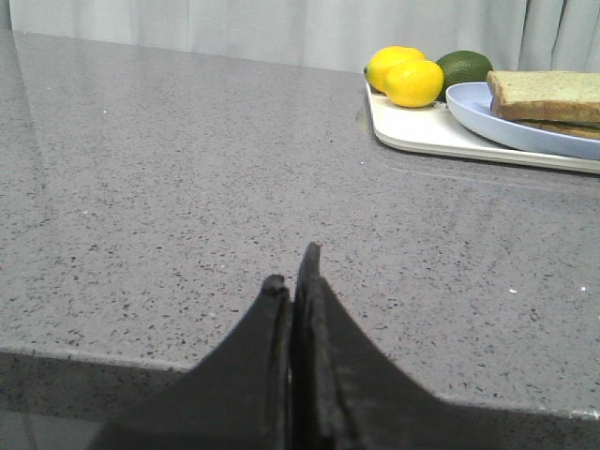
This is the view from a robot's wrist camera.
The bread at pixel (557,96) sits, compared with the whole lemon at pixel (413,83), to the right in the photo.
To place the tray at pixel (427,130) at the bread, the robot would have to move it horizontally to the right in the image.
